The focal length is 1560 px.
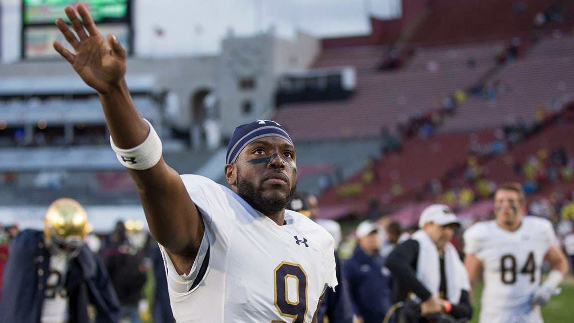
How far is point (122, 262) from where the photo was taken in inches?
832

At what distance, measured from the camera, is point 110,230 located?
68.1 metres

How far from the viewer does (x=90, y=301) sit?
12760mm

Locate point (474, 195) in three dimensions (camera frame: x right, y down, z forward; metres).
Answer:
(6.79, 1.23, 56.17)

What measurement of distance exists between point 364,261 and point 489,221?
230 cm

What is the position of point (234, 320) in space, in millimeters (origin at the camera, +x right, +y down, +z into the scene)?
(-194, 583, 5695)

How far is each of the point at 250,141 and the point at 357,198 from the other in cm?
5796

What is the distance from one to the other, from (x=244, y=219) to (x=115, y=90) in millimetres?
1283

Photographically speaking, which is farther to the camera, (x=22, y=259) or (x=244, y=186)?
(x=22, y=259)

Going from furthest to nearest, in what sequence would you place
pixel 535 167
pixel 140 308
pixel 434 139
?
pixel 434 139
pixel 535 167
pixel 140 308

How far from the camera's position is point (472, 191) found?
56798mm

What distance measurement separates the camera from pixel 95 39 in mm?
4646

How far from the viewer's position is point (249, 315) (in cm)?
574

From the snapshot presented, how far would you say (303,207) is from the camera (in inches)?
415

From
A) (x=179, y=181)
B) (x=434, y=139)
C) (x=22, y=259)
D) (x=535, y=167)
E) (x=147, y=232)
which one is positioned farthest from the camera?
(x=434, y=139)

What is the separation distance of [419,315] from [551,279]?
2804mm

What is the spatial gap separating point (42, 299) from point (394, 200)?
50.6 metres

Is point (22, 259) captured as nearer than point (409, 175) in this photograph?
Yes

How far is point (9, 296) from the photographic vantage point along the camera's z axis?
448 inches

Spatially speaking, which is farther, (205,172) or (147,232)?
(205,172)

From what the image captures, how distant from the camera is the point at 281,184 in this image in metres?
5.95

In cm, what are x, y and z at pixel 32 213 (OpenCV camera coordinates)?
(-1154, 237, 7052)

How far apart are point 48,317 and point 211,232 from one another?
658 centimetres
